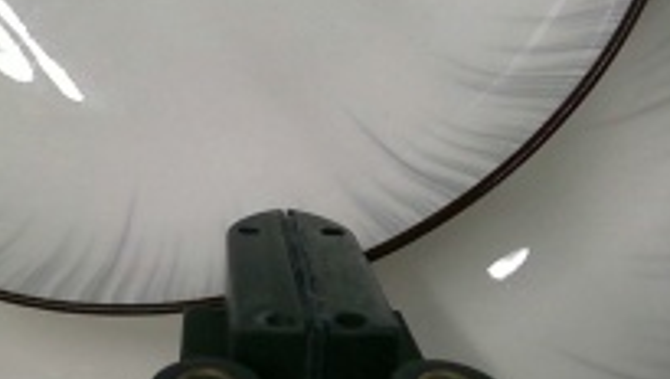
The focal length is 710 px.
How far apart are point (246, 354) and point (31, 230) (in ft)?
0.31

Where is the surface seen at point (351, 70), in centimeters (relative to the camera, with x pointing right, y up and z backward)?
(0.3, 2.7, -16.8)

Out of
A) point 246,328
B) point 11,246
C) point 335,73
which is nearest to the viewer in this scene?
point 246,328

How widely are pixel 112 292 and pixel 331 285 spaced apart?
72 millimetres

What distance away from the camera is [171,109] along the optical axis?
0.17 m

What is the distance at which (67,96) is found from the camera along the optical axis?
0.535ft

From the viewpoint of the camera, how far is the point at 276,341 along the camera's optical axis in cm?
7.4

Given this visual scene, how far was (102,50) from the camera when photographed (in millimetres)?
166

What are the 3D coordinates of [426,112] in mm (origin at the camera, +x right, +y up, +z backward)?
(19, 17, -162)

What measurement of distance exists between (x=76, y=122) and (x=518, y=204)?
10.0 cm

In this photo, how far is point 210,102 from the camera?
6.56 inches

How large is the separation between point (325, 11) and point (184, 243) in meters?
0.06

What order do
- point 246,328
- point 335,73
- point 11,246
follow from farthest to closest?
1. point 335,73
2. point 11,246
3. point 246,328

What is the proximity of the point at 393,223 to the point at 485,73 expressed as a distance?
0.04m

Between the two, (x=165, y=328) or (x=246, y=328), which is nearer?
(x=246, y=328)

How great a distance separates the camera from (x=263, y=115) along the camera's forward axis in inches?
6.55

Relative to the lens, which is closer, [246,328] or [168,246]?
[246,328]

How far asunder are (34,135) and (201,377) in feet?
0.37

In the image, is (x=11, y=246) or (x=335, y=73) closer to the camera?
(x=11, y=246)

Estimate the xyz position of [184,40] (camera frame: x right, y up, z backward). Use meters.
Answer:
(-0.036, 0.036, -0.168)

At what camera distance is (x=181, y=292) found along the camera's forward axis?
14.4cm

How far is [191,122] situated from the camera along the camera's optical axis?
166 mm

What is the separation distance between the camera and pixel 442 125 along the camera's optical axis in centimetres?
15.8
